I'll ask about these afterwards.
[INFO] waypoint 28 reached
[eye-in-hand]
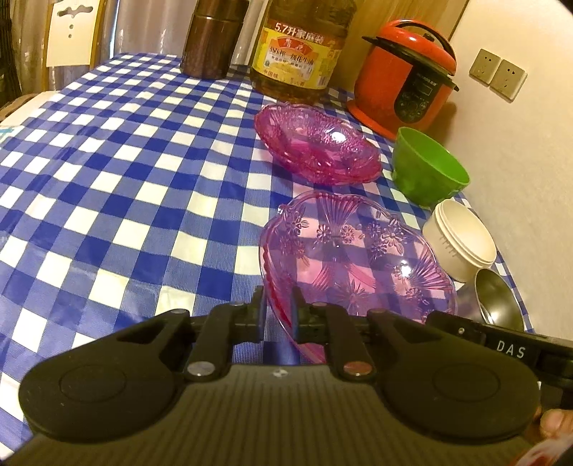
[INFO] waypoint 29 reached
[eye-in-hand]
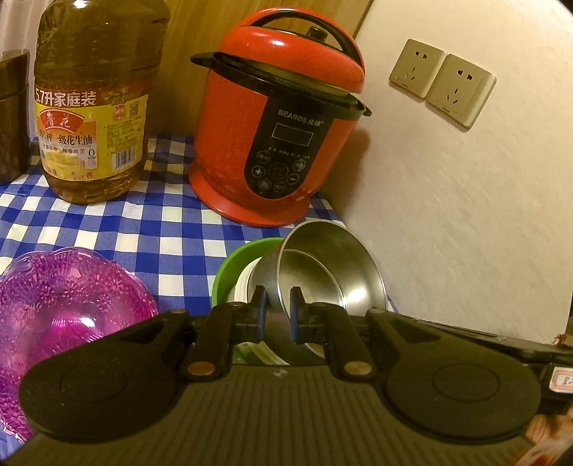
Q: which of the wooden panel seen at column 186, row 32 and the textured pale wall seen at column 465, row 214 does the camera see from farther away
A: the wooden panel
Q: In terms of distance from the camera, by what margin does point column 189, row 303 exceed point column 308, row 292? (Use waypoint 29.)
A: 43mm
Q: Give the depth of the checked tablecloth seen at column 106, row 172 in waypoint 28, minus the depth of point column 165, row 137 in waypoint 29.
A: -205mm
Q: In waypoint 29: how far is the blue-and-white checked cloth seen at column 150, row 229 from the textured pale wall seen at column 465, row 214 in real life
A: 391mm
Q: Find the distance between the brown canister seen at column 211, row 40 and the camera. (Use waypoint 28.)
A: 433mm
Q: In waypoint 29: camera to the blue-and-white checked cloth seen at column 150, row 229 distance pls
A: 306mm
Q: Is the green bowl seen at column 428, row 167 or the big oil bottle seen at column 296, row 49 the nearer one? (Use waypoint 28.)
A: the green bowl
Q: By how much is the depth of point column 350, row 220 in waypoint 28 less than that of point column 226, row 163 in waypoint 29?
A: 71mm
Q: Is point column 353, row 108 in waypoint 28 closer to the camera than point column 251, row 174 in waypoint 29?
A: no
